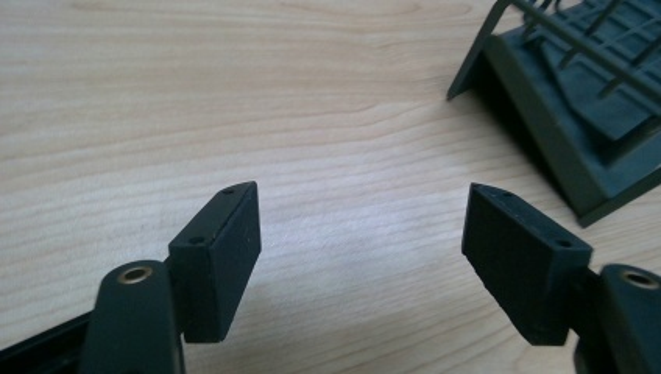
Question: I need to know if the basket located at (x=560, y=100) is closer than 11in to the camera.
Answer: Yes.

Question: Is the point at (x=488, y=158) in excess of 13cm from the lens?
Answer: Yes.

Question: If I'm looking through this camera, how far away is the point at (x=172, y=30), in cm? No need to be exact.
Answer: 19cm.

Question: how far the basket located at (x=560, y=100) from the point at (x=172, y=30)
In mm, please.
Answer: 203mm.

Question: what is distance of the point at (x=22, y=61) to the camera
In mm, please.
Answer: 162mm.

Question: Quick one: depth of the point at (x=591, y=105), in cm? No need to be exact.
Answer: 15cm.

